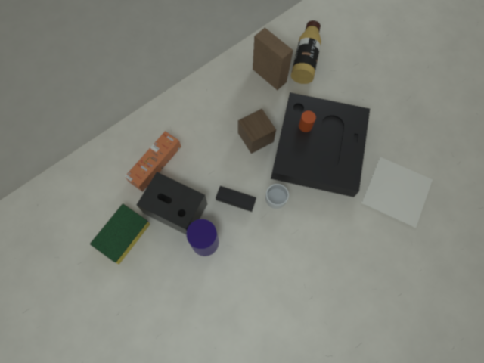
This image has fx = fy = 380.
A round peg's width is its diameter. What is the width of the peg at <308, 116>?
roughly 2.5 cm

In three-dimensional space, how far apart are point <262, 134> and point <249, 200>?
roughly 12.1 cm

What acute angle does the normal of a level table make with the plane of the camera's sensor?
roughly 70 deg

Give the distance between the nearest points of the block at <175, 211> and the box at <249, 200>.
roughly 1.7 cm

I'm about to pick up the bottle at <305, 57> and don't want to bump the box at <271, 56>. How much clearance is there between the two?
roughly 0.6 cm

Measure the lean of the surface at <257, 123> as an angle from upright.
roughly 90 deg

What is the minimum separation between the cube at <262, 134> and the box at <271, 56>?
roughly 8.0 cm

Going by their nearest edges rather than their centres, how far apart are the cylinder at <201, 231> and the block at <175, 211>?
roughly 0.5 cm

